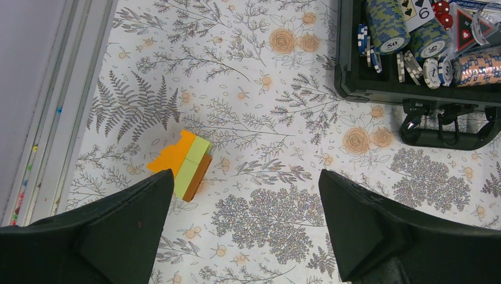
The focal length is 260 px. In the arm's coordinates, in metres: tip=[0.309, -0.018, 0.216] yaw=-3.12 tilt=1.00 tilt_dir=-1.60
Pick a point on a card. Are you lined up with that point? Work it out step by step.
Card: pixel (423, 16)
Going straight down, the gripper lands at: (238, 176)
Offset right in the image ≈ 0.218 m
Offset up in the image ≈ 0.192 m
Image right, in the arm's axes = (cos(yaw), sin(yaw)) = (cos(-3.12), sin(-3.12)) = (-1.000, -0.022)
Image up, in the arm's axes = (-sin(yaw), cos(yaw)) = (0.022, -1.000)
Move = offset right × image right + offset up × image up = 0.218 × (-1.000, -0.022) + 0.192 × (0.022, -1.000) = (-0.214, -0.197) m
Target = tip + move = (0.309, -0.018) + (-0.214, -0.197) = (0.095, -0.215) m
Distance to move = √((-0.214)² + (-0.197)²) = 0.291 m
Lined up (within 0.02 m)? 0.291 ≥ 0.02, so no
